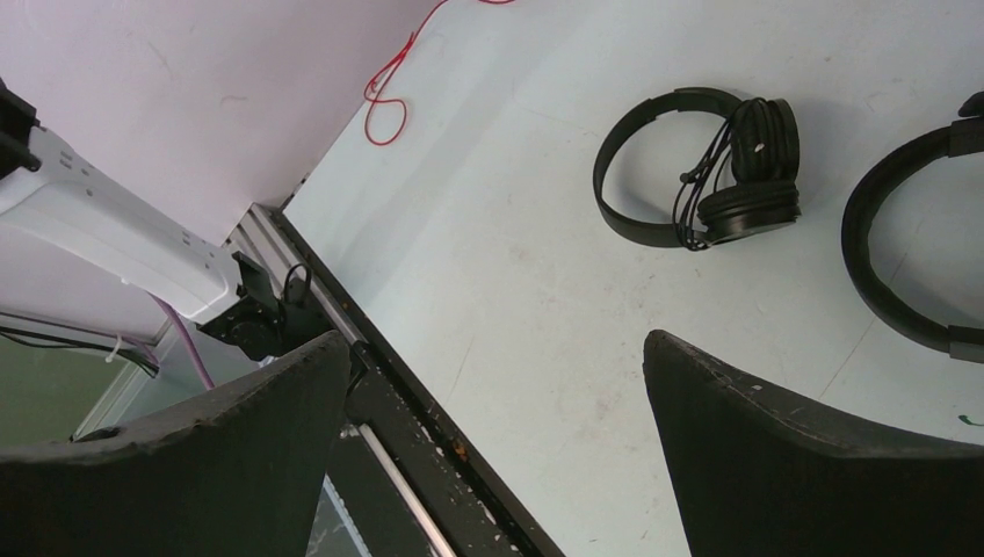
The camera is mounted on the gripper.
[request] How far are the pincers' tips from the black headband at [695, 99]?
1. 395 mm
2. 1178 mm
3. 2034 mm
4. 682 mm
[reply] 1
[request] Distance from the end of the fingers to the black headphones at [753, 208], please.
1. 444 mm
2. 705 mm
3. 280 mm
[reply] 3
